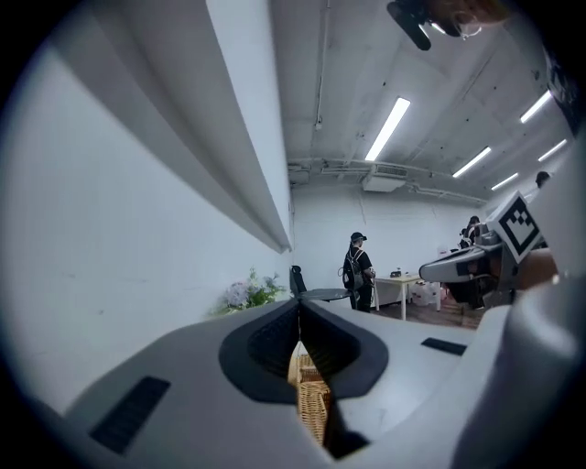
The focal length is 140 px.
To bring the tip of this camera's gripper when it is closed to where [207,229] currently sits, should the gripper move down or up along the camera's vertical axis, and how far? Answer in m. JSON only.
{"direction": "up", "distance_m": 0.062}

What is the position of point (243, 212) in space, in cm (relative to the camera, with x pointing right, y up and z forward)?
(-29.0, 11.0, 72.2)

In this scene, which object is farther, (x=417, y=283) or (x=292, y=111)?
(x=417, y=283)

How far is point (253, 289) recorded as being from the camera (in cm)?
39.1

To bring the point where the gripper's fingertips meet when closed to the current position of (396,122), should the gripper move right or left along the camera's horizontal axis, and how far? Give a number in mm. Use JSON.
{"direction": "right", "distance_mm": 1341}

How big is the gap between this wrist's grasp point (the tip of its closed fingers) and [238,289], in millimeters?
345

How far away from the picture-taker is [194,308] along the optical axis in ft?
0.995

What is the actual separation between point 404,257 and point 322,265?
2.110m

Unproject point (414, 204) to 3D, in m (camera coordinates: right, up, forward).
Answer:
(3.389, 0.786, 3.206)

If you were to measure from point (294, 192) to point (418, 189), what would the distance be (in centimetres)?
328.6

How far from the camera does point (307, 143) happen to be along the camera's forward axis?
213.2 centimetres

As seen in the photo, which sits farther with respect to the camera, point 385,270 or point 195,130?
point 385,270

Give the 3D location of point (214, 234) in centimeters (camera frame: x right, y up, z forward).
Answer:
(-29.0, -1.0, 44.9)

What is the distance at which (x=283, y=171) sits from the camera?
1.622 m

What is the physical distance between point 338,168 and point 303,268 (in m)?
2.325

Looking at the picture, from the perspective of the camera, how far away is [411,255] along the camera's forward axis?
289.3 centimetres

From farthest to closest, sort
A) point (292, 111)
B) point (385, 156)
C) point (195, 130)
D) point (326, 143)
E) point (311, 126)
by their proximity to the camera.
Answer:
point (385, 156), point (326, 143), point (311, 126), point (292, 111), point (195, 130)

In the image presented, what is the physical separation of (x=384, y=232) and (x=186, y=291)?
3682 mm

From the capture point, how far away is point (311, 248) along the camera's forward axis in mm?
2993

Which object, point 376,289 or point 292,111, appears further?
point 376,289

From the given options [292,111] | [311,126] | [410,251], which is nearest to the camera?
[292,111]

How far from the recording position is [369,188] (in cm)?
303.9

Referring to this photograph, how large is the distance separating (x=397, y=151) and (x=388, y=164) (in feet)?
2.023

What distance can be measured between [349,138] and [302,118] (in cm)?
101.4

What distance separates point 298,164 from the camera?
2.611 metres

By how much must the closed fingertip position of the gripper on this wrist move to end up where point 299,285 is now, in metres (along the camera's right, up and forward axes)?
(0.062, -0.944, 2.364)

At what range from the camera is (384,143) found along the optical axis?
67.68 inches
